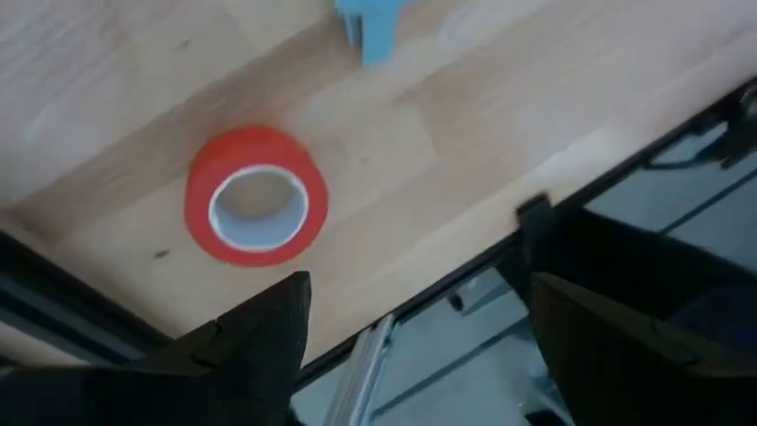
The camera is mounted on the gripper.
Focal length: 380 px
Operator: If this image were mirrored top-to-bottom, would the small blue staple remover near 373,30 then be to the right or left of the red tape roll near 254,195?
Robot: right
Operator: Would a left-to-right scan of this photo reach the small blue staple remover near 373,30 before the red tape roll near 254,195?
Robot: no
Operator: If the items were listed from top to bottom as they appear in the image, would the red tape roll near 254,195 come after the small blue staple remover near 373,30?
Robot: yes
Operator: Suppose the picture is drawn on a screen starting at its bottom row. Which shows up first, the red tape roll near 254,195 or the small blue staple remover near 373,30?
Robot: the red tape roll
